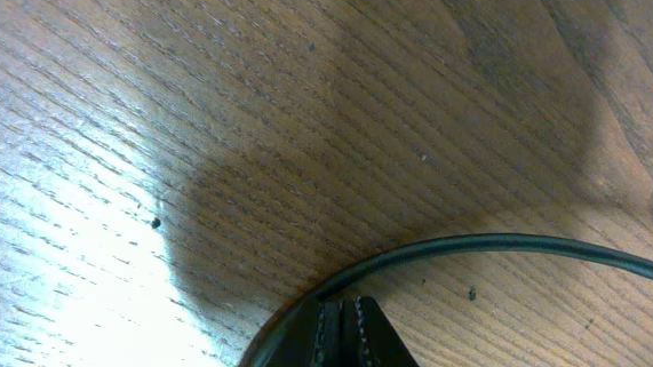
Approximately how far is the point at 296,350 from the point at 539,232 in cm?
8.1

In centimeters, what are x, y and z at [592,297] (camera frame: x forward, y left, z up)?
(11.8, -8.8, -3.8)

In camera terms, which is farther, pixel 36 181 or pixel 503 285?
pixel 503 285

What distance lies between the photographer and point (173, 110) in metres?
0.081

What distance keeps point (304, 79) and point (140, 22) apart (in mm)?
35

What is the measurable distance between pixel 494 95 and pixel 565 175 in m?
0.034

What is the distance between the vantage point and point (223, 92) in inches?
3.23

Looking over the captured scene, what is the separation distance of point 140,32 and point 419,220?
0.078 m

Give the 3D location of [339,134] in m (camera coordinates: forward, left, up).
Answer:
(0.089, -0.003, 0.012)

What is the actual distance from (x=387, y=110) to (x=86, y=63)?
0.213 feet

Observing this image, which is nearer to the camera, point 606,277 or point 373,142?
point 373,142

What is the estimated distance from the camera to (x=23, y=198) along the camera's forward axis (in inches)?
3.14

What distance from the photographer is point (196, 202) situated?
87 millimetres

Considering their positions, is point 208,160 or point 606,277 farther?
point 606,277

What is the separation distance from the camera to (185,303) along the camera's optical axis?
93mm

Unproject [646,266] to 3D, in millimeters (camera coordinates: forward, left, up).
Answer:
(118, -105, -27)

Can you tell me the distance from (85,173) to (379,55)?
70 mm

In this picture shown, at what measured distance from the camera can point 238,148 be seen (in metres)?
0.085

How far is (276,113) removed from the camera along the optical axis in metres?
0.085

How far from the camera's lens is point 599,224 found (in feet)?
0.365

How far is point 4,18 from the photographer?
0.072 meters
